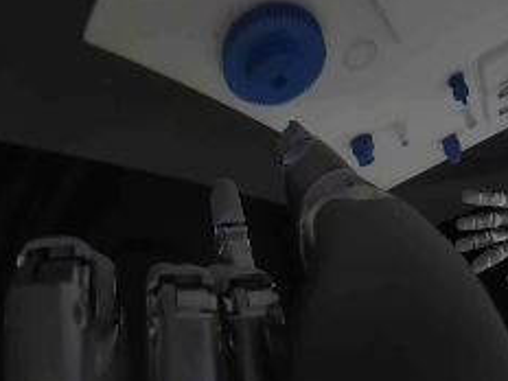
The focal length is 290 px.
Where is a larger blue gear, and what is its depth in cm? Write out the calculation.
Position in the image: (272, 51)
Edge pixels: (274, 3), (274, 104)
Size in the image = 104 - 3 = 101 px
Physical size ≈ 4.9 cm
Distance from the camera = focal length × physical size / size in the image = 290 × 4.9 / 101 = 14.1 cm
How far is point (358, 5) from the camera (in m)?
0.145
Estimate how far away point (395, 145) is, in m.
0.302
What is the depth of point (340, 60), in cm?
18.2
